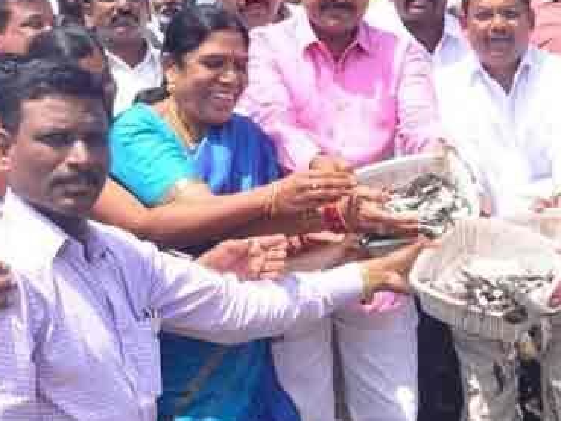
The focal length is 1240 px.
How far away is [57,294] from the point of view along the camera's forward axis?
9.88ft

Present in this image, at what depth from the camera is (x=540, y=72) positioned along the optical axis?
4.95 m

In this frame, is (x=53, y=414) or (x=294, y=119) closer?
(x=53, y=414)

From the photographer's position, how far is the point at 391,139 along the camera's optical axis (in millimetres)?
4674

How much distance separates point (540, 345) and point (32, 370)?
7.29 feet

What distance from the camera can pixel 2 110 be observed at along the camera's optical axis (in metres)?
3.14

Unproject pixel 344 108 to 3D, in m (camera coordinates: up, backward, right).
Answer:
(0.38, -4.66, 0.24)

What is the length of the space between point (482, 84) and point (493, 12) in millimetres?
284

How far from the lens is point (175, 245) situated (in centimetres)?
409

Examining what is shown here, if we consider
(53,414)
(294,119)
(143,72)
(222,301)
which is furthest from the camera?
(143,72)

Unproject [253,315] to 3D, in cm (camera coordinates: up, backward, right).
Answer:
(-32, -375, -8)

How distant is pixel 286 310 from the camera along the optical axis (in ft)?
12.6

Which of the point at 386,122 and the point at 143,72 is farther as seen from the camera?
the point at 143,72

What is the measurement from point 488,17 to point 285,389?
1671 millimetres

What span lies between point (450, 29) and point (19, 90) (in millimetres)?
2619

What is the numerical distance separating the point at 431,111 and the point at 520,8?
636 mm

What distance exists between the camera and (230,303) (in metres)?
3.70

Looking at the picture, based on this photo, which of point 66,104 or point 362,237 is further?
point 362,237

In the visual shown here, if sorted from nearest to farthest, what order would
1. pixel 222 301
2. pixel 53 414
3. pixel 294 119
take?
pixel 53 414, pixel 222 301, pixel 294 119

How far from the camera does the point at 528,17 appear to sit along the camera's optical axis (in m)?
4.97

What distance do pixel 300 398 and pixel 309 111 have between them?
1068mm

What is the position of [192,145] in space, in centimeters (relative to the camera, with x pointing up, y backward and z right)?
(22, -429, -29)

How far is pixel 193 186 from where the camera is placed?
4.09 m
